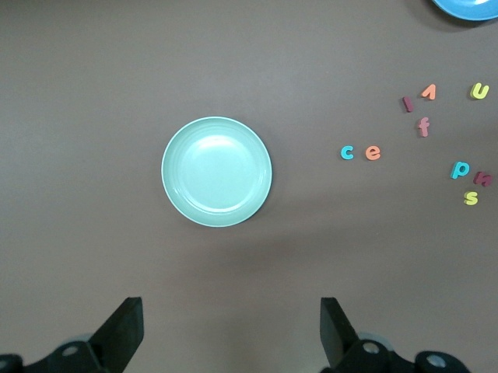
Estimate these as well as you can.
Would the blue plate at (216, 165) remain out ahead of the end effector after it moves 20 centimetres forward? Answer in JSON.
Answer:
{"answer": true}
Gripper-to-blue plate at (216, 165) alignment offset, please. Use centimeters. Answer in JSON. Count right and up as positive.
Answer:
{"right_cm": -5.4, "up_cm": 7.3}
